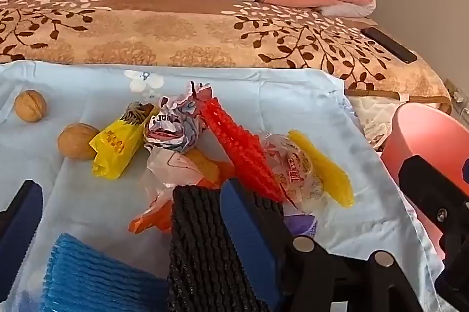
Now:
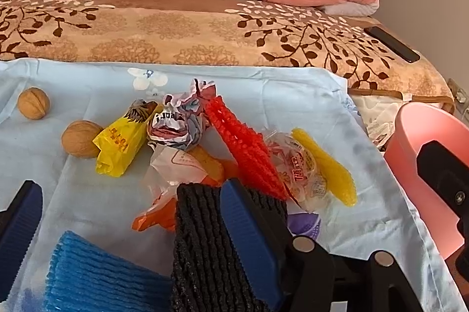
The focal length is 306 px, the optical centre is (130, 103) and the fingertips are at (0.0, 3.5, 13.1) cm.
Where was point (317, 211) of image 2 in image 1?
[314, 213]
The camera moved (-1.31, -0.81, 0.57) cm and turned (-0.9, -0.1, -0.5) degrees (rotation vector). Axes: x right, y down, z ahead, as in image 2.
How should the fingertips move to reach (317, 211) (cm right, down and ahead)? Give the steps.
Same point in image 1: (314, 213)
Lens distortion: too large to triangulate
Depth ~ 21.9 cm
Right of the camera ~ 16.4 cm
Down from the camera ~ 9.5 cm
From the fingertips = (right, down, depth) - fingertips = (16.4, 9.5, 21.9) - (0.0, 3.5, 13.1) = (16.4, 6.0, 8.8) cm
If I closed now, would that point be between the fingertips? no
